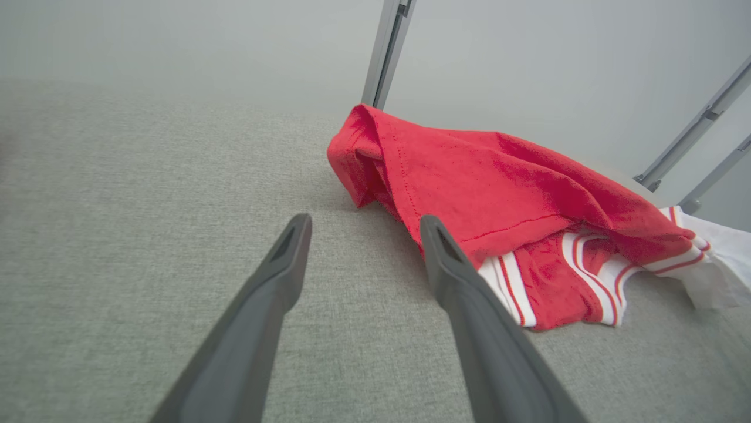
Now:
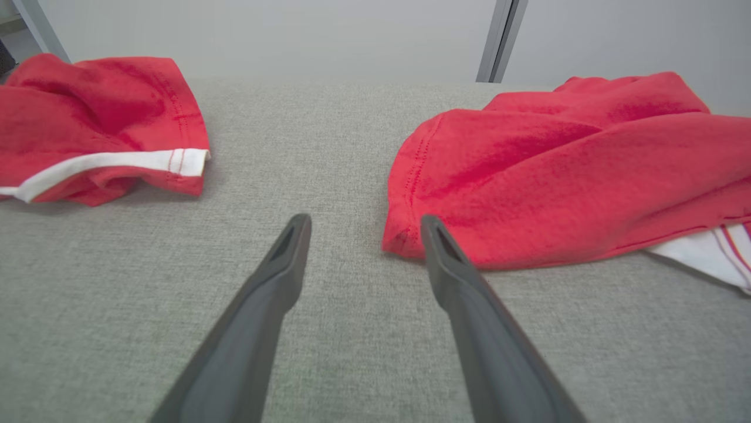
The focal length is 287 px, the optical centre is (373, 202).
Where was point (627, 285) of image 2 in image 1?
[411, 325]
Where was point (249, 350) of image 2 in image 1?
on the gripper
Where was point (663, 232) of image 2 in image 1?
hidden
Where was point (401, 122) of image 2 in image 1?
[243, 156]
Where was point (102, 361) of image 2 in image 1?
out of view
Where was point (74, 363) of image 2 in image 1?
out of view
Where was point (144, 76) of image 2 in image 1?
out of view
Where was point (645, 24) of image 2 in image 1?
[496, 77]
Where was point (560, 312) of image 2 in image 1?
[344, 358]
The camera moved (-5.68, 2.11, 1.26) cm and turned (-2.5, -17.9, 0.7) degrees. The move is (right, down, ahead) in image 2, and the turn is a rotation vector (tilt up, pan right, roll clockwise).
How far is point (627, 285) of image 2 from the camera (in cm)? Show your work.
Same point in image 1: (411, 325)
Lens distortion: too large to triangulate
Estimated depth ≈ 14.2 cm
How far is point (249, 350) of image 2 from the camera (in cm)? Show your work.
Same point in image 1: it moves with the camera, so can't triangulate
Estimated depth ≈ 6.1 cm
